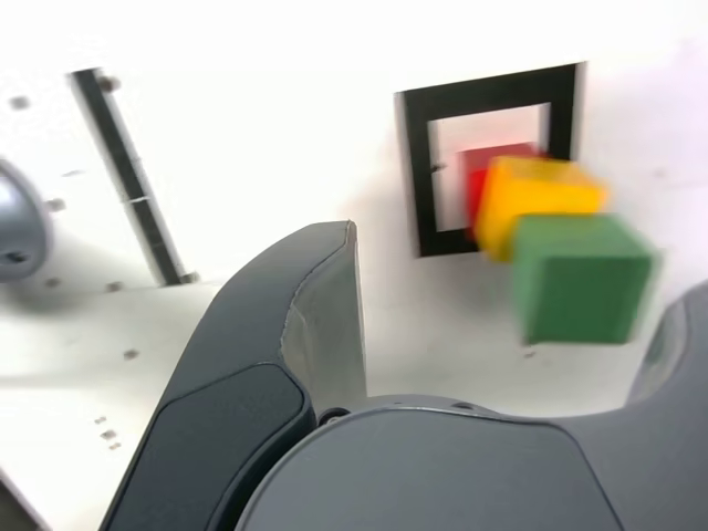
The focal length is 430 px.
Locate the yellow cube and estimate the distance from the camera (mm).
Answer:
(539,198), 184 mm

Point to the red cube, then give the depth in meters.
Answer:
(482, 177), 0.221 meters

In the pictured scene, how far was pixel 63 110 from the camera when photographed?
0.266 meters

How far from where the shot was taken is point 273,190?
0.913ft

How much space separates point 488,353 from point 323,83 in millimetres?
222

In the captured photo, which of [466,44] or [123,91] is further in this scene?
[123,91]

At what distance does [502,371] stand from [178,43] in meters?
0.310

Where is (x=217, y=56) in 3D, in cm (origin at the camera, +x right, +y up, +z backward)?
(-7.5, 11.8, -24.3)

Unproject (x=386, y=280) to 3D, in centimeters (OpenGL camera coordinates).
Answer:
(2.5, -1.0, -30.2)

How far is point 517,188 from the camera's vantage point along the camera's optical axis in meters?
0.183

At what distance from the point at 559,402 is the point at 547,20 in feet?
0.890

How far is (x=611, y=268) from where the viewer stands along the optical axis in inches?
5.97

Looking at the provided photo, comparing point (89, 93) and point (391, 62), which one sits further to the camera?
point (89, 93)

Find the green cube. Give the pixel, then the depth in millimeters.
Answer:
(576, 276), 155 millimeters

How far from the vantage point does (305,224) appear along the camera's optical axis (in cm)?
28.7

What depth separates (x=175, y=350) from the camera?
1.161 ft

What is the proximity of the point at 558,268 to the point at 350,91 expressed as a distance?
0.505 ft

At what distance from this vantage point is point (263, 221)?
289 mm

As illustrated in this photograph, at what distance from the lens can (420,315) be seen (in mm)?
314

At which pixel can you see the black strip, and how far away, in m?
(127, 177), 0.283 m
